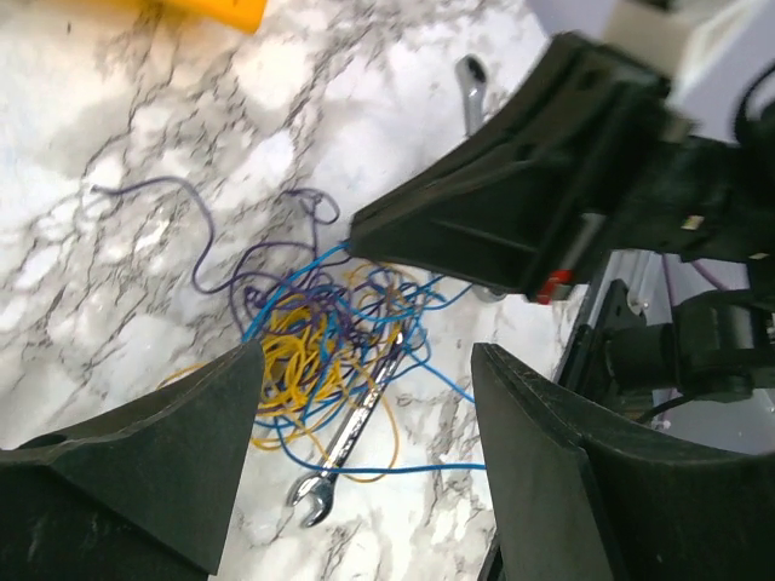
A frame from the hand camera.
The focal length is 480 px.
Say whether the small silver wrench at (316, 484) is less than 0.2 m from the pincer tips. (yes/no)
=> Yes.
